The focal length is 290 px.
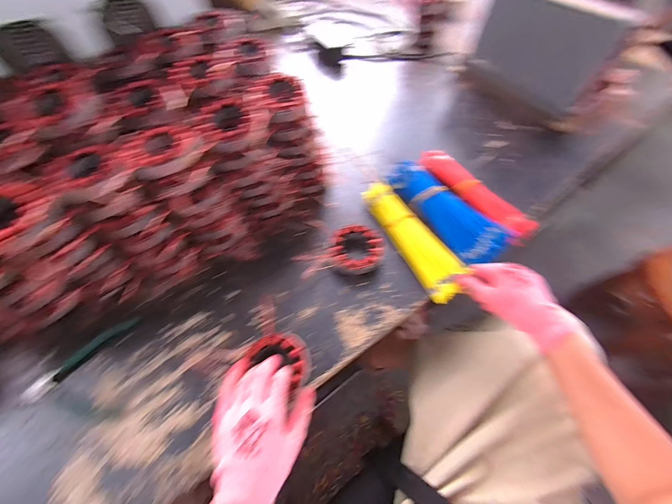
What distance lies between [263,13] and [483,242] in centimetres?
90.0

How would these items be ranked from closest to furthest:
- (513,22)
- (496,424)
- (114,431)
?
(114,431) < (496,424) < (513,22)

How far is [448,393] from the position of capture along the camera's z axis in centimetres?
45.1

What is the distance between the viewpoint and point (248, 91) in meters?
0.43

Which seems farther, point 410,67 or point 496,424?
point 410,67

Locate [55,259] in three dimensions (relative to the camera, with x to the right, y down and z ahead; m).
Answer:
(-0.342, 0.009, 0.352)

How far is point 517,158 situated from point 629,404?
1.602 feet

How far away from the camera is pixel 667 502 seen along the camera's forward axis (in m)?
0.28

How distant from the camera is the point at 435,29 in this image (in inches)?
33.28

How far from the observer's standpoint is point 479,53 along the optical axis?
0.85 m

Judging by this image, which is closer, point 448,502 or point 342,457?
point 448,502

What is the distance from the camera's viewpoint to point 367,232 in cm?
49.9

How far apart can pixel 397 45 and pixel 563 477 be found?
104.3cm

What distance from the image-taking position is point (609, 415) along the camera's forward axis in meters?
0.31

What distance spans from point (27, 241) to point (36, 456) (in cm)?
27.7

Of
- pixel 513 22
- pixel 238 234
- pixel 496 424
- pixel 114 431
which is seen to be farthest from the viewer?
pixel 513 22

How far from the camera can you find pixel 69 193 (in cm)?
34.6

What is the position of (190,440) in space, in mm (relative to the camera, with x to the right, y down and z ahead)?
(-182, 236, 362)

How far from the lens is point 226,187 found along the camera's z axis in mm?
433

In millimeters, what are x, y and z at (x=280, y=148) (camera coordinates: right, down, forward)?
(-89, -165, 462)

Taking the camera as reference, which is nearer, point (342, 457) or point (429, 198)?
point (429, 198)

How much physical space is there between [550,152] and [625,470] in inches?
25.93

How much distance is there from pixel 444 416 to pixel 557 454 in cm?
14.2
